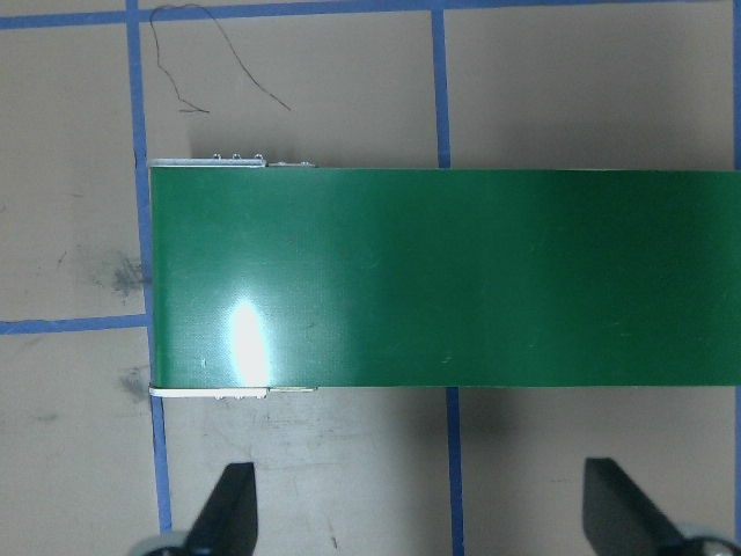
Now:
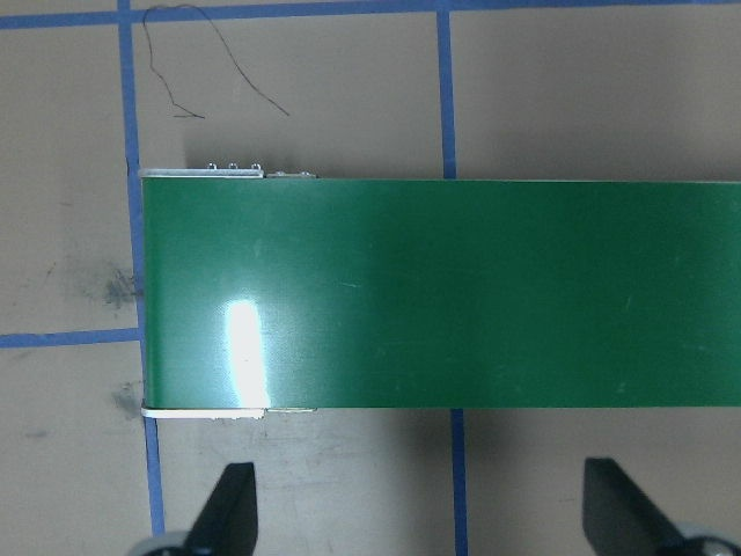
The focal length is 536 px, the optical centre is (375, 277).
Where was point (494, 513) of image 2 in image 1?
[490, 493]
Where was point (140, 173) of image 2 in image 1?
[148, 163]
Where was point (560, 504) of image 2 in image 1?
[553, 484]
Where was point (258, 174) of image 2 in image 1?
[261, 163]
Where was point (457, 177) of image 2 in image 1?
[452, 168]
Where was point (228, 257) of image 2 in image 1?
[233, 244]
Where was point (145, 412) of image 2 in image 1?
[152, 392]
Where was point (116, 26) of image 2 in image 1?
[124, 25]
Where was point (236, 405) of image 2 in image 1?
[240, 385]
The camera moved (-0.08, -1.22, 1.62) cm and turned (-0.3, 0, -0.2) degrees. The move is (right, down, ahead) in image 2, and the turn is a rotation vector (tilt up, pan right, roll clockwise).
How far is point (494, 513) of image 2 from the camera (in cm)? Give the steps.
In image 1: (490, 493)
Lens distortion: small
Without the rotation = (490, 493) rotated by (0.3, 0, 0.2) degrees = (489, 490)
Disparity in y = 490 − 513 = -23 px
Pixels from centre = 490 − 277 = 213 px
Depth = (focal length × move down − pixels from centre × move ahead) ÷ disparity = (536 × (-1.22) − 213 × 1.62) ÷ (-23) = (-653.92 − 345.06) ÷ (-23) = -998.98 ÷ (-23) = 43.4 cm
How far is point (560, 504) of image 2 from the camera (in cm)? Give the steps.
In image 1: (553, 484)
Lens distortion: small
Without the rotation = (553, 484) rotated by (0.3, 0, 0.2) degrees = (552, 481)
Disparity in y = 481 − 504 = -23 px
Pixels from centre = 481 − 277 = 204 px
Depth = (focal length × move down − pixels from centre × move ahead) ÷ disparity = (536 × (-1.22) − 204 × 1.62) ÷ (-23) = (-653.92 − 330.48) ÷ (-23) = -984.4 ÷ (-23) = 42.8 cm
